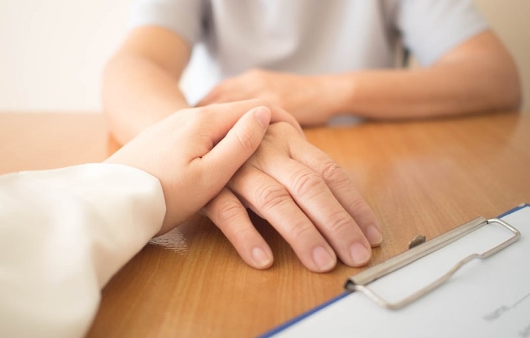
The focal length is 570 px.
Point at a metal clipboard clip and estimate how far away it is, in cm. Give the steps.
Pixel: (422, 252)
Endpoints: (346, 290), (512, 226)
Size in the image = sqrt((512 - 346)^2 + (290 - 226)^2) = 178 px
Real size: about 10.8 cm
Distance = focal length * real size / size in the image = 570 * 10.8 / 178 = 34.6 cm
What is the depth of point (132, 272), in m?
0.36
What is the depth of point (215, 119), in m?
0.44
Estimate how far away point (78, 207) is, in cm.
34.9
